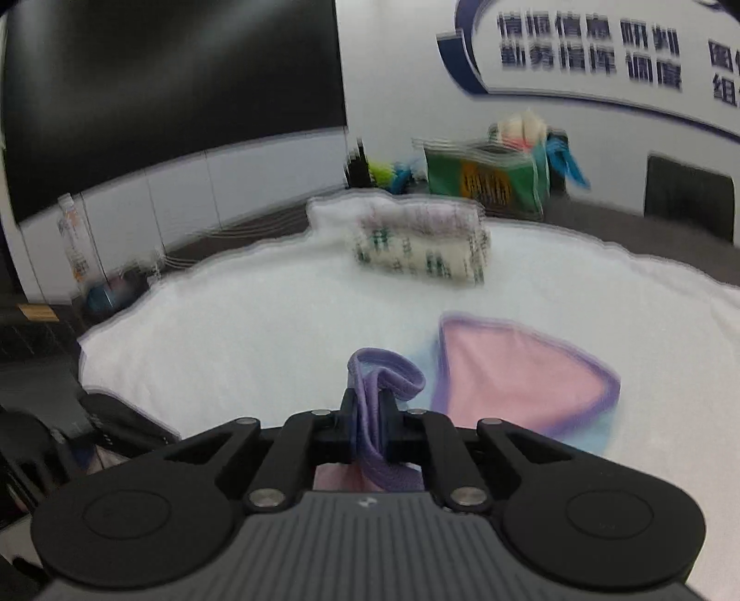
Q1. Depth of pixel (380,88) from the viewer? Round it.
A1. 255 cm

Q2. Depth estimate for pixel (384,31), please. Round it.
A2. 230 cm

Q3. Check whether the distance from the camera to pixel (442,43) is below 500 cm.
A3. yes

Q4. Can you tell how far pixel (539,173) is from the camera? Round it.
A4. 64 cm

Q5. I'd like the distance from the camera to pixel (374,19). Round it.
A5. 223 cm

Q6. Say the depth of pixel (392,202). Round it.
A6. 45 cm

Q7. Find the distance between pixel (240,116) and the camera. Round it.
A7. 184 cm

